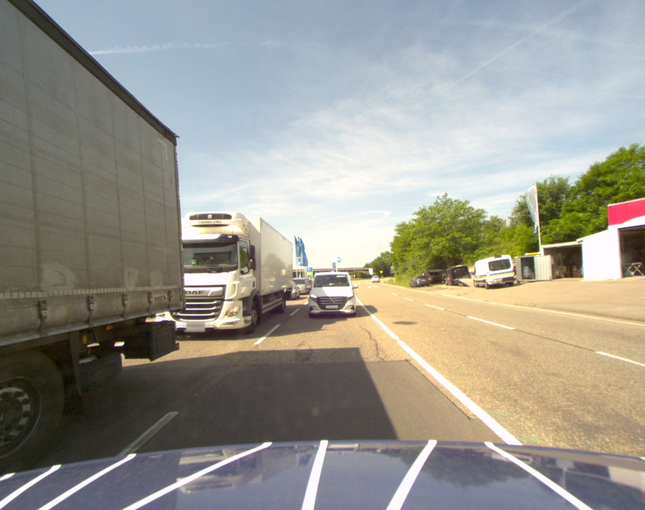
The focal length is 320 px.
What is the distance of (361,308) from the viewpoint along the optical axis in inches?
705

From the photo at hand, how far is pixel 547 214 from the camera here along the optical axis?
33751mm

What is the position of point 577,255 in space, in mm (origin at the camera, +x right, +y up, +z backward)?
(20903, -115, -26331)

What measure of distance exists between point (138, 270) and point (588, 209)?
39193 mm

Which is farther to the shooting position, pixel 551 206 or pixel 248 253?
pixel 551 206

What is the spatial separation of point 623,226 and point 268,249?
22679 millimetres

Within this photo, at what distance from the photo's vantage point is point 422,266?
49.3 meters

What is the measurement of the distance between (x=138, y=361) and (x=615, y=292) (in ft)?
72.5

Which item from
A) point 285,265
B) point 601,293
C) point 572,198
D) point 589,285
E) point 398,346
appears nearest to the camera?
point 398,346

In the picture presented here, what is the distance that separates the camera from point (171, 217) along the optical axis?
528cm

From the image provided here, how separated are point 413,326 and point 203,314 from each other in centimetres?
678

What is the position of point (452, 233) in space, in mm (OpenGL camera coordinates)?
(17743, 2844, -44119)

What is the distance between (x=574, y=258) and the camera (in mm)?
26226

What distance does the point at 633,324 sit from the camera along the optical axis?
959 centimetres

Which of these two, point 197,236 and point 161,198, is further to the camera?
point 197,236

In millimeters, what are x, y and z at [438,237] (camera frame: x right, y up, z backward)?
(15946, 2370, -44638)

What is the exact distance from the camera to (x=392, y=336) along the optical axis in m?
9.23

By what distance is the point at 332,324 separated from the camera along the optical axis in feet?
39.3

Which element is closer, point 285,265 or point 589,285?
point 285,265

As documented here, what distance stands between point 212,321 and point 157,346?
3732 mm

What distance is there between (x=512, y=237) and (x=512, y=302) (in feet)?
159

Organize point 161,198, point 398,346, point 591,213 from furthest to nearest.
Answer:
point 591,213 > point 398,346 > point 161,198

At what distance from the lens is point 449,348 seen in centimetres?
745
